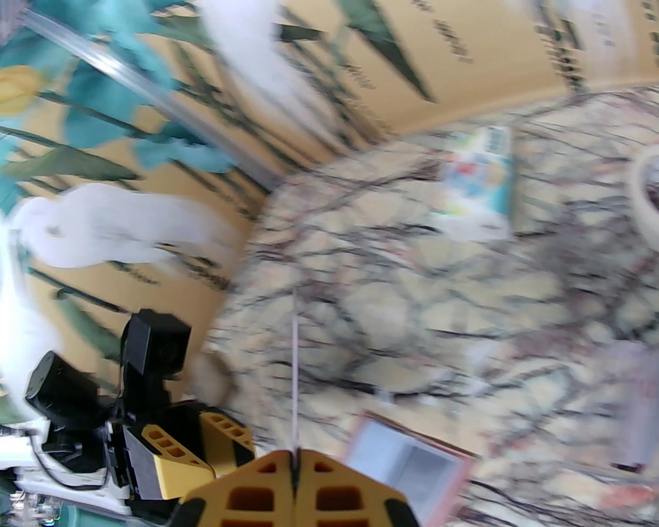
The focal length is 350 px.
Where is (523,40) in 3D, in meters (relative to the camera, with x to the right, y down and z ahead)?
(0.318, -0.316, 0.312)

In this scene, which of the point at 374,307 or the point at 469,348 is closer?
the point at 469,348

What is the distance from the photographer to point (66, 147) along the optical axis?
0.62 m

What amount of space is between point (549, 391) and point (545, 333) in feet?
0.19

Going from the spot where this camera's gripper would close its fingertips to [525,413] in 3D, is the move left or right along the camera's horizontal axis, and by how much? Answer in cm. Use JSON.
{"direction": "right", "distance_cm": 20.5}

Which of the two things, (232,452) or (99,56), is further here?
(99,56)

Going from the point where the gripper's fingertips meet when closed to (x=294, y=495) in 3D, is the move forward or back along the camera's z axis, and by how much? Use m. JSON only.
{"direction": "back", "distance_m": 0.029}

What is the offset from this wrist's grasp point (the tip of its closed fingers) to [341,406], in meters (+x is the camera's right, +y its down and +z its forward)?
(0.053, 0.127, 0.316)

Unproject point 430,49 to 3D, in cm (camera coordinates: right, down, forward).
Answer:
(20.2, -32.9, 41.4)

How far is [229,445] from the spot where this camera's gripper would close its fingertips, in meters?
0.18

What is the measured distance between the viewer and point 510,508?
192 mm

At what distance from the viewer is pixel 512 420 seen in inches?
9.57

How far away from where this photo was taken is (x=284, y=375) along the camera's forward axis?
0.52m

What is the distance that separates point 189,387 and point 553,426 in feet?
2.29

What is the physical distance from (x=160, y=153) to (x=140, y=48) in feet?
0.90

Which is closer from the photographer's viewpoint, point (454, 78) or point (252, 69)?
point (454, 78)

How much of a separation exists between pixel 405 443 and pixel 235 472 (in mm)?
299

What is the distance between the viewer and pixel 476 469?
24.2 cm

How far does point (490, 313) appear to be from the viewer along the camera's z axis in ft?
1.04

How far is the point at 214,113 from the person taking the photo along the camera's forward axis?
30.15 inches

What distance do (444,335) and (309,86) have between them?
499 millimetres

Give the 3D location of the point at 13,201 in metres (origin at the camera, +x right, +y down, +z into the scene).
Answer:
(-0.628, -0.142, 0.547)

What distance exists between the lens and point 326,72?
0.54 m

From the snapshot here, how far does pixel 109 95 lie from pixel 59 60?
19.8 centimetres

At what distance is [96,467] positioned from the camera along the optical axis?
268 millimetres

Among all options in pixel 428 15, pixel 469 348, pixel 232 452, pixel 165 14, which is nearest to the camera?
pixel 232 452

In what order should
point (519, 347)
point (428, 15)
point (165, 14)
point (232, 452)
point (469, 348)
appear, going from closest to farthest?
point (232, 452) → point (519, 347) → point (469, 348) → point (428, 15) → point (165, 14)
